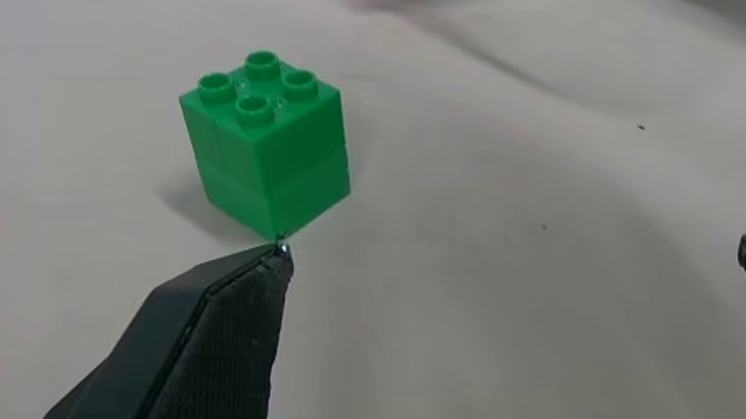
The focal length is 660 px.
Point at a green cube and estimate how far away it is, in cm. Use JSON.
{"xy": [264, 120], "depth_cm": 16.5}
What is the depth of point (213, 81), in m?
0.175
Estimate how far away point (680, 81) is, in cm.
25.9
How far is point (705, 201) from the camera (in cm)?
20.6
